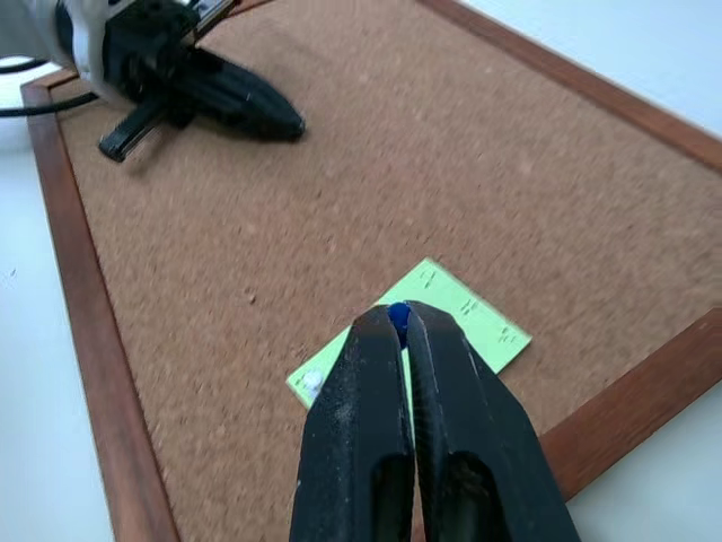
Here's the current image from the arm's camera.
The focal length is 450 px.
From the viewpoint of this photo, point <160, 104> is 0.25 m away.
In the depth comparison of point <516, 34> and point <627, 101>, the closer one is point <627, 101>.
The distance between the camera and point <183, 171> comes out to 0.24 m.
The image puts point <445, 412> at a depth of 0.06 m.
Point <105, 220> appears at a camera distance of 0.23 m.
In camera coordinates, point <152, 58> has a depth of 0.23 m.
